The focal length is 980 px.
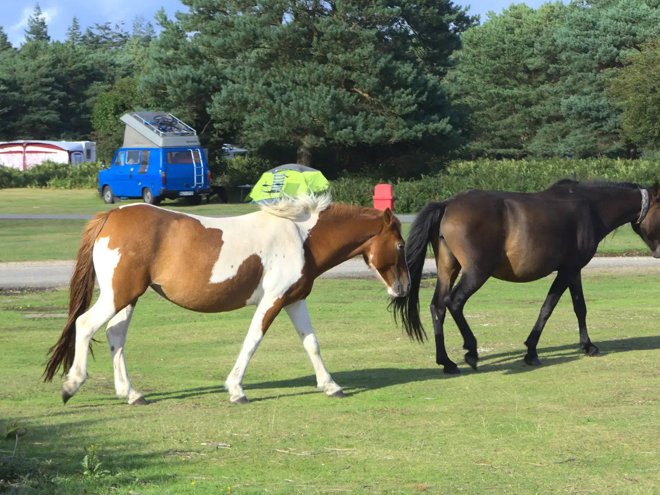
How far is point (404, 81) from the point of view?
44.4m

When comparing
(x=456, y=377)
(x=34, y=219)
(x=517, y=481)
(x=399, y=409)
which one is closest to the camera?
(x=517, y=481)

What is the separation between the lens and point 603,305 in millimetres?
15930

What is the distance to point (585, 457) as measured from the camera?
6.75 meters

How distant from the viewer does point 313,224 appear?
9147 millimetres

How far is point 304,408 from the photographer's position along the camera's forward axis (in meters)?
8.44

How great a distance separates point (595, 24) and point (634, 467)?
7312cm

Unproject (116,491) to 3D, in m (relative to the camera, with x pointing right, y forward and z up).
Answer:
(-1.27, 5.86, -1.45)

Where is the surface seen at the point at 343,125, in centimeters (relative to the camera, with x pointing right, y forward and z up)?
(62, 4407, 548)

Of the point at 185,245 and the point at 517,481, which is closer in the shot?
the point at 517,481

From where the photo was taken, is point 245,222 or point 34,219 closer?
point 245,222

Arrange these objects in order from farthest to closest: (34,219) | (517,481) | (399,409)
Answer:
(34,219) > (399,409) > (517,481)

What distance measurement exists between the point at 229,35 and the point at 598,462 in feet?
143

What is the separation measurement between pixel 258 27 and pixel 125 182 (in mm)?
9563

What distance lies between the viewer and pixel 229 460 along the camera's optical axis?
6.67m

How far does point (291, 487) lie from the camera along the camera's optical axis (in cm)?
600

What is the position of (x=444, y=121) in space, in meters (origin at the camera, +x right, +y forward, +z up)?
(5.26, 44.74, 5.77)

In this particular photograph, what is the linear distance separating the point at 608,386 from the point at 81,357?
194 inches

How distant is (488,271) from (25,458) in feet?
18.6

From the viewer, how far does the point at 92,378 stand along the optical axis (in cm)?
983

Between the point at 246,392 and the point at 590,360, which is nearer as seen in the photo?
the point at 246,392

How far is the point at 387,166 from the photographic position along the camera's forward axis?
4808 centimetres

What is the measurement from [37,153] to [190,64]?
35.2 metres
